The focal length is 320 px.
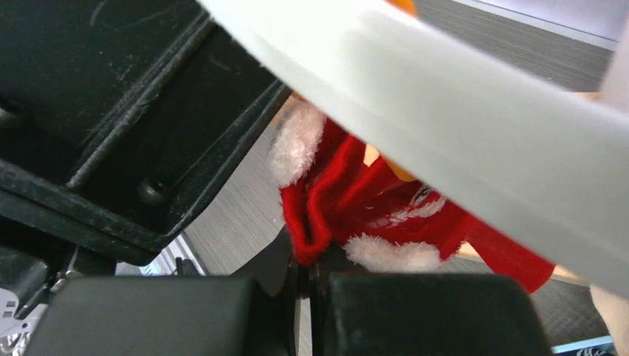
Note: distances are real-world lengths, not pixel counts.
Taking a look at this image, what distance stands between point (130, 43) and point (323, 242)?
0.233 ft

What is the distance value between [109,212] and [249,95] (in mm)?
40

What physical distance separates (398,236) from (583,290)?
0.43 metres

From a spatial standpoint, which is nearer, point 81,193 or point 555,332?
point 81,193

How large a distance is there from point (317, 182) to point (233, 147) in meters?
0.03

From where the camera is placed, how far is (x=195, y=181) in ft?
0.25

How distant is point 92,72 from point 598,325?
0.52m

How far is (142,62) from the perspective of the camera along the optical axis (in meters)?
0.07

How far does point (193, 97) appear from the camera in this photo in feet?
0.24

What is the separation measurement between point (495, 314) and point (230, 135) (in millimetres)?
64

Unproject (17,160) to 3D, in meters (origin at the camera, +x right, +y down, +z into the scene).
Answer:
(-0.051, -0.004, 0.055)

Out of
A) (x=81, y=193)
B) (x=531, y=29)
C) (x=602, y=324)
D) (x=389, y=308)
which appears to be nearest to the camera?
(x=389, y=308)

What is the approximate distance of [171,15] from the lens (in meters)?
0.07

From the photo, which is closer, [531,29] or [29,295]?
[29,295]

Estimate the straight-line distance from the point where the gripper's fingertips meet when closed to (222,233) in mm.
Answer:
544

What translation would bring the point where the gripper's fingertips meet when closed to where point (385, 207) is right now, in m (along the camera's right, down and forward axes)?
(0.028, -0.010, -0.044)

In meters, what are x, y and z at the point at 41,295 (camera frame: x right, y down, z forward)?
(-0.055, 0.023, 0.064)

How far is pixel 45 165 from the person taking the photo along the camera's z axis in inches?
2.33

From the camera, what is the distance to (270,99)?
7.7cm

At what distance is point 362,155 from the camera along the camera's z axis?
103mm

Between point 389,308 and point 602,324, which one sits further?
point 602,324

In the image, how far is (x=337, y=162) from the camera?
0.329 ft

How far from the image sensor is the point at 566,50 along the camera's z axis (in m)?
0.49

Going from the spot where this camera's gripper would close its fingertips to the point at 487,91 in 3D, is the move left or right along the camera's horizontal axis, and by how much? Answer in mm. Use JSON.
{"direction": "right", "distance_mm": 26}

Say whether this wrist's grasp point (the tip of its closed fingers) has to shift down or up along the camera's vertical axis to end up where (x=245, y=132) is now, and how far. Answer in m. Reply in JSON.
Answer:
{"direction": "up", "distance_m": 0.030}

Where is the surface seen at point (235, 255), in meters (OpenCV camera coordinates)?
(-0.147, 0.143, 0.626)

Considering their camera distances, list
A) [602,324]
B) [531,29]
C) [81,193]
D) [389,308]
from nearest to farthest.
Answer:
[389,308] → [81,193] → [602,324] → [531,29]
